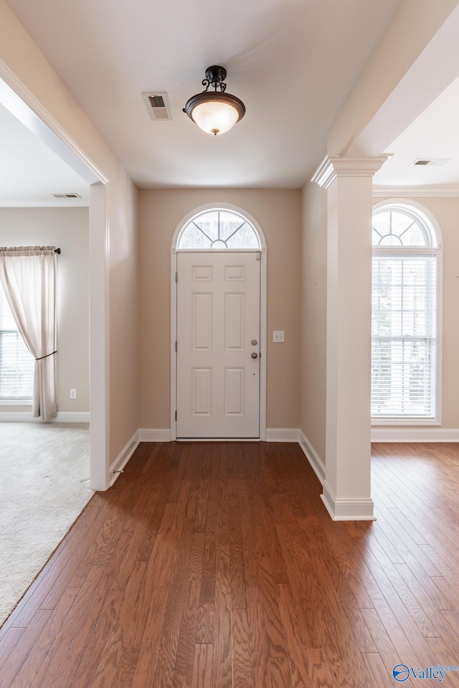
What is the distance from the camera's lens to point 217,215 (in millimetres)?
4180

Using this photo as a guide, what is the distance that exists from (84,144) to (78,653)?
2.75m

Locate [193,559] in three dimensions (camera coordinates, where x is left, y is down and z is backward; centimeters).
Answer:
(20, 118, -213)

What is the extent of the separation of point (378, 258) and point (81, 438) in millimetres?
3797

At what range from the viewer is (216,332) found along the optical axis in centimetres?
417

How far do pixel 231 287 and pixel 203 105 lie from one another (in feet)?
7.00

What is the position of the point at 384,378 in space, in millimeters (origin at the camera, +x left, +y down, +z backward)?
(-1700, 379, -4277)

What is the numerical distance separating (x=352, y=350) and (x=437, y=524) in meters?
1.26

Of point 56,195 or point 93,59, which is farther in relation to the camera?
point 56,195

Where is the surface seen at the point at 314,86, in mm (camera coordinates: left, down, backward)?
(-499, -1512, -2283)

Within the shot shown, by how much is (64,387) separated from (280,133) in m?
3.87

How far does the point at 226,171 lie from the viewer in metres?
3.58

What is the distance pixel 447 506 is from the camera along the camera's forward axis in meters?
2.78

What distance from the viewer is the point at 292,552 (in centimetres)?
220

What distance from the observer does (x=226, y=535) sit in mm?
2365

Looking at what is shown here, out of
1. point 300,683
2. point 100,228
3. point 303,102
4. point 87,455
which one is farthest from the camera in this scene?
point 87,455

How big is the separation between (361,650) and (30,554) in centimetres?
175

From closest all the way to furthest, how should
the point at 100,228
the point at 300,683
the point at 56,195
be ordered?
the point at 300,683, the point at 100,228, the point at 56,195

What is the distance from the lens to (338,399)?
8.39 feet

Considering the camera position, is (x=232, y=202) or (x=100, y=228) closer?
(x=100, y=228)

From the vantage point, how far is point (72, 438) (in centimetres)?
429

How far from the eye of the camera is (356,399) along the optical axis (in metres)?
2.56

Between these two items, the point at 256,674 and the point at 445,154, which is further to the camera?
the point at 445,154
